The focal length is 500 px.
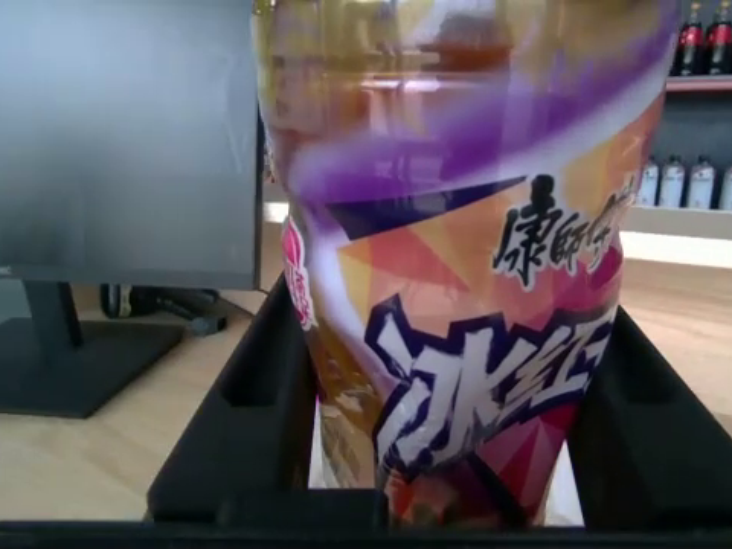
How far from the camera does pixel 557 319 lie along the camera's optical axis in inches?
2.69

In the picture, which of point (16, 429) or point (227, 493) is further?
point (16, 429)

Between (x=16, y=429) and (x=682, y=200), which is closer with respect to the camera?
(x=16, y=429)

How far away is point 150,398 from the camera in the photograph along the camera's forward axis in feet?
1.529

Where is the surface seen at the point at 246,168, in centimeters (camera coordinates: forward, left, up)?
(43.7, 10.2, 9.2)

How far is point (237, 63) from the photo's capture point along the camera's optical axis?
0.437 meters

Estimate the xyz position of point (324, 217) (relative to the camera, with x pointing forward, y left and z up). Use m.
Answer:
(0.066, 0.005, 0.008)

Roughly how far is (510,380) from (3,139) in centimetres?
57.3

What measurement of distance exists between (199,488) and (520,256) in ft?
0.170

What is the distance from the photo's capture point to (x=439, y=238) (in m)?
0.061

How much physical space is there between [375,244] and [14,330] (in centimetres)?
68.7

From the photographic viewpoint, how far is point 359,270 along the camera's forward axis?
66 millimetres

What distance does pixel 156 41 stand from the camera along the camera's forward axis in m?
0.450

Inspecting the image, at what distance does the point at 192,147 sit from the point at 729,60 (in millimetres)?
1520

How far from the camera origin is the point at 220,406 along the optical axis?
0.080 meters

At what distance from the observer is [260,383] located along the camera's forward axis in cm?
8.7

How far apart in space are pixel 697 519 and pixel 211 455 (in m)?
0.065

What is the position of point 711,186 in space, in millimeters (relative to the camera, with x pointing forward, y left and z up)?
(1368, -998, 253)

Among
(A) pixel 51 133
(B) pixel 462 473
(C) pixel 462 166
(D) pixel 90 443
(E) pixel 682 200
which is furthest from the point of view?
(E) pixel 682 200

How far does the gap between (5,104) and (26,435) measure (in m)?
0.305

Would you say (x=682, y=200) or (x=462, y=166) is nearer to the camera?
(x=462, y=166)

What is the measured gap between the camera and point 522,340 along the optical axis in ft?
0.223

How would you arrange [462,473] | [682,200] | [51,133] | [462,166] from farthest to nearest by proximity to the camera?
[682,200] → [51,133] → [462,473] → [462,166]
